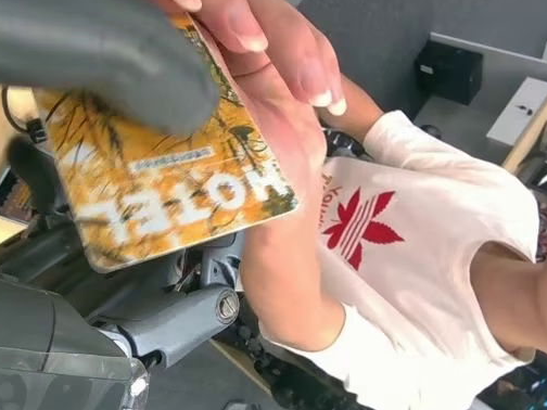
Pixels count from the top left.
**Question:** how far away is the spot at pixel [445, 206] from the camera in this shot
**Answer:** About 28.1 in.

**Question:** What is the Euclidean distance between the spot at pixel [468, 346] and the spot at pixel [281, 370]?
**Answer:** They're about 56.6 in apart.

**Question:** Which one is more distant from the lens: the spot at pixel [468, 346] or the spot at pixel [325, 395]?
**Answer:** The more distant is the spot at pixel [325, 395].

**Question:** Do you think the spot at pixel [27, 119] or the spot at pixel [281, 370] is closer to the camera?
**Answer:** The spot at pixel [27, 119] is nearer the lens.

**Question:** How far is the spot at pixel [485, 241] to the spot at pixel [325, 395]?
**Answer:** I get 53.0 in.

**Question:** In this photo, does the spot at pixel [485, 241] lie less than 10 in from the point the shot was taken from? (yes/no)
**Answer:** No

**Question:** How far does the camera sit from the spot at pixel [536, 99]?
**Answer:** Estimated at 97.5 in.

